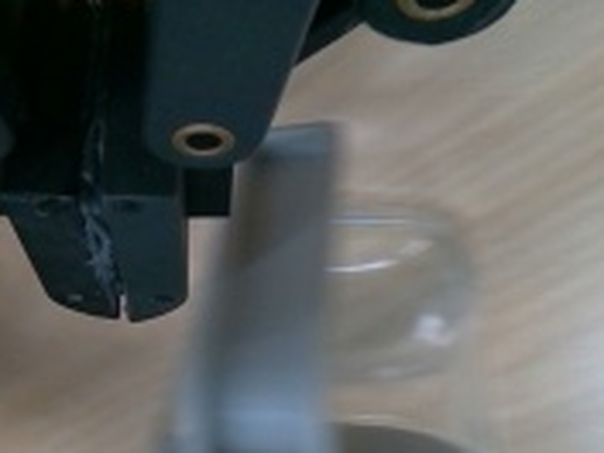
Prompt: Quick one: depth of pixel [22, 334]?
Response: 0.241 meters

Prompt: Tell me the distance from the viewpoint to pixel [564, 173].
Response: 0.183 meters

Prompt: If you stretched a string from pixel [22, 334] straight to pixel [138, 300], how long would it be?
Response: 0.151 meters

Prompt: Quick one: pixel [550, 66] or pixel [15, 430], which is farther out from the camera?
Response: Pixel [15, 430]

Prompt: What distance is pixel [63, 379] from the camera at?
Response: 0.254 meters

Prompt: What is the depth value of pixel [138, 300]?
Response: 0.109 meters

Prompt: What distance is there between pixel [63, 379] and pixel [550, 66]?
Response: 0.184 meters

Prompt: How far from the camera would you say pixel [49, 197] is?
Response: 0.080 meters

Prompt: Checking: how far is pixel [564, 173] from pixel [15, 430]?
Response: 0.220 meters

